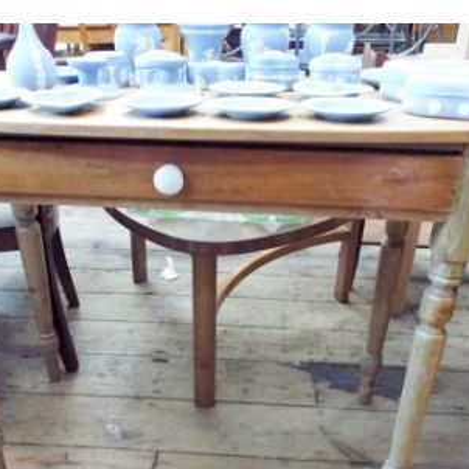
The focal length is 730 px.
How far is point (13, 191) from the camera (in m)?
1.025
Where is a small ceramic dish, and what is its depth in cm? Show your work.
Position in the image: (252, 107)
Edges: (208, 104), (292, 107)
Span in the image = sqrt((292 - 208)**2 + (107 - 104)**2) = 84 px
Actual span ~ 11.0 cm
Depth = focal length * actual span / span in the image = 730 * 11.0 / 84 = 95.6 cm
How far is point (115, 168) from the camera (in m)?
0.983
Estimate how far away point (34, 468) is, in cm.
141.1
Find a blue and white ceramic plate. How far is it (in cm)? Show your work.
Position in the image: (347, 107)
Edges: (302, 103), (389, 109)
Span in the image = sqrt((389 - 302)**2 + (109 - 103)**2) = 87 px
Actual span ~ 11.3 cm
Depth = focal length * actual span / span in the image = 730 * 11.3 / 87 = 94.8 cm
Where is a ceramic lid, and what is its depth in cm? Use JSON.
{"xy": [457, 83], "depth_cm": 92.3}
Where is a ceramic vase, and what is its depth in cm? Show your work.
Position in the image: (30, 61)
Edges: (20, 24), (38, 89)
Span in the image = sqrt((38 - 20)**2 + (89 - 24)**2) = 67 px
Actual span ~ 10.2 cm
Depth = focal length * actual span / span in the image = 730 * 10.2 / 67 = 111.1 cm
